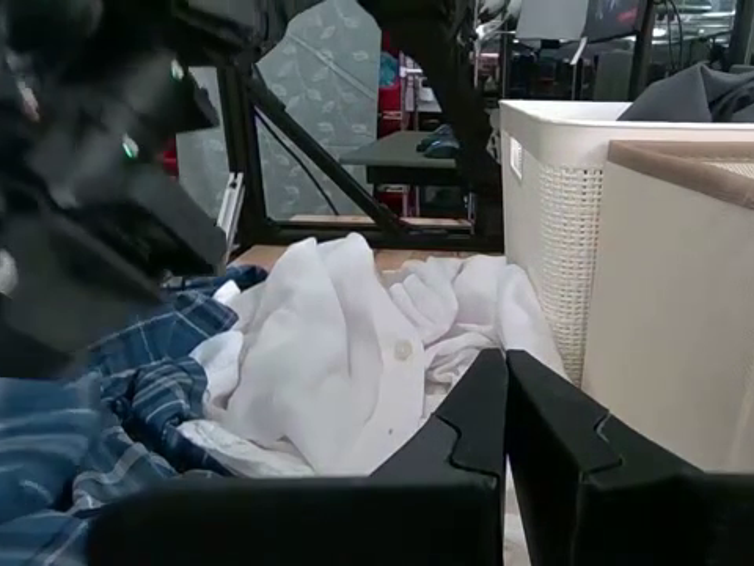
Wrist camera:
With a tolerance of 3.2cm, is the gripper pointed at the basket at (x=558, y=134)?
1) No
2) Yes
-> 1
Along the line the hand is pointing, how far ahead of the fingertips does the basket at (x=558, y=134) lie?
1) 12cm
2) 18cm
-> 2
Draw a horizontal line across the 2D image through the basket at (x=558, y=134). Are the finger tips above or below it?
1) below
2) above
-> 1
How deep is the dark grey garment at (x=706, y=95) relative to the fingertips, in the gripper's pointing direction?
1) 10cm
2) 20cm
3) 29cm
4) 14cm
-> 3
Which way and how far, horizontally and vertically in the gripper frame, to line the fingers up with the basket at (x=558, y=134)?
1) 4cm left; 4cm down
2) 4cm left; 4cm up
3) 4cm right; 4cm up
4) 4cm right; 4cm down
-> 3
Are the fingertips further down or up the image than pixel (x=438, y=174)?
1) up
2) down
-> 2
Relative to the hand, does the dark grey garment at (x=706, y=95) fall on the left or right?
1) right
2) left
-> 1
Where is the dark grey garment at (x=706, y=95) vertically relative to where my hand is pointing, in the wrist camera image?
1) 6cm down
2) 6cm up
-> 2
